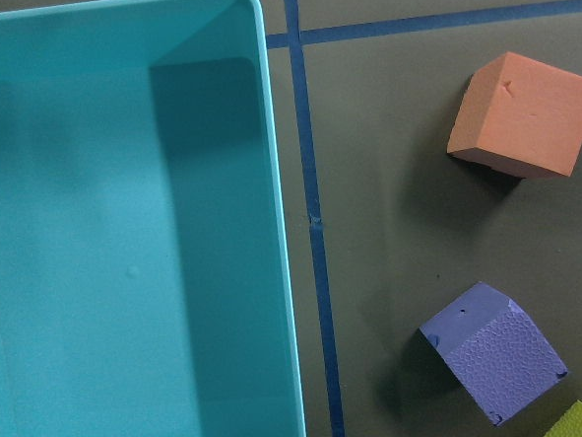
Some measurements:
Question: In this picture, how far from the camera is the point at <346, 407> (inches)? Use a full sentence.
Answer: The depth of the point at <346, 407> is 14.3 in.

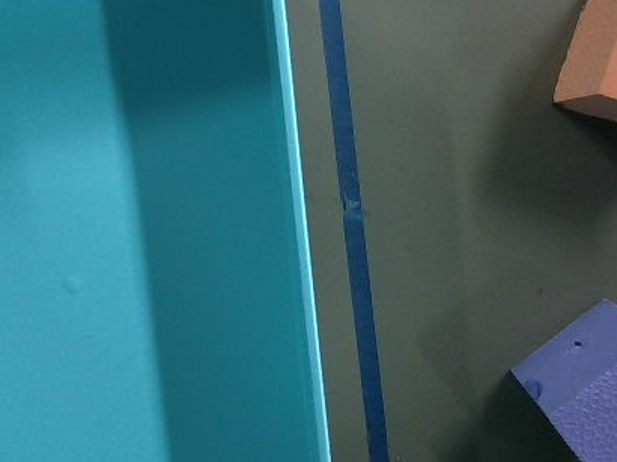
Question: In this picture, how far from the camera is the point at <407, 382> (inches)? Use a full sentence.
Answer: The depth of the point at <407, 382> is 14.2 in.

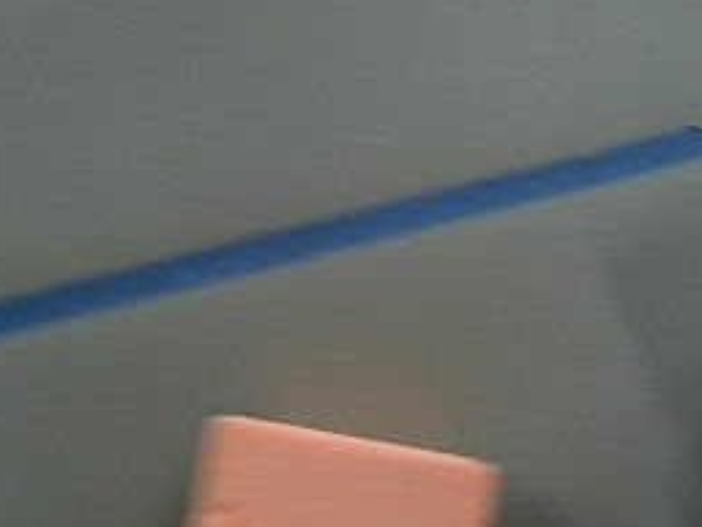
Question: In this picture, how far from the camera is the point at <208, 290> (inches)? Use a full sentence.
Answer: The depth of the point at <208, 290> is 14.3 in.

